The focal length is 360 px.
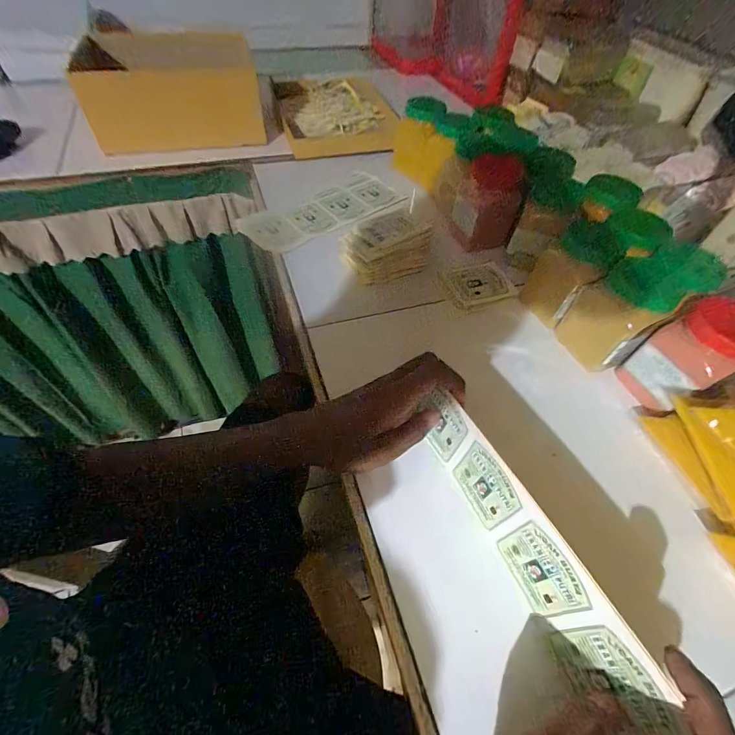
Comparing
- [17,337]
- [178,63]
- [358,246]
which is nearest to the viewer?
[358,246]

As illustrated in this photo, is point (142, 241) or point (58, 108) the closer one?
point (142, 241)

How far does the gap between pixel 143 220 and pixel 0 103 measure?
54.8 centimetres

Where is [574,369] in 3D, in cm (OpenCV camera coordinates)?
(23.0, 0.2, 40.5)

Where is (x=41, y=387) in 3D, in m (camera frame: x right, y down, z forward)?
(-0.744, 0.045, 0.829)

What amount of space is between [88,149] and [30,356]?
51.8 cm

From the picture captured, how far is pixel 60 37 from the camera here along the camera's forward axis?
2.208 feet

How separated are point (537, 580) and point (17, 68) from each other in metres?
1.25

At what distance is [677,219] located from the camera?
563mm

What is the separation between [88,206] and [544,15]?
0.84m

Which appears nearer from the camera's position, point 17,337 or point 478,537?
point 478,537

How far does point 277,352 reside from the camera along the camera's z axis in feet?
3.33

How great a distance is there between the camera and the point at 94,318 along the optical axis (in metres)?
0.76

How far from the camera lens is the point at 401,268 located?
45.7cm

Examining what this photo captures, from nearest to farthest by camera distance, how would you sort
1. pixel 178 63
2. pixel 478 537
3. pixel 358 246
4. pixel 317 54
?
pixel 358 246 → pixel 478 537 → pixel 178 63 → pixel 317 54

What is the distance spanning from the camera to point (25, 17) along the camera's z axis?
672mm

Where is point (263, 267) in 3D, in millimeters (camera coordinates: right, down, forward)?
(-237, -227, 826)

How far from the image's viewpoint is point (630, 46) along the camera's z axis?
63.8 centimetres

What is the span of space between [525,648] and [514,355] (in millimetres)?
269

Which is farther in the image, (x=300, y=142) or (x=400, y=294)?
(x=300, y=142)

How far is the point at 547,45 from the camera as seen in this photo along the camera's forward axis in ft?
2.13

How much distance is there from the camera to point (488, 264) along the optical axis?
0.49 meters

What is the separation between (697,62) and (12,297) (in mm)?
1269
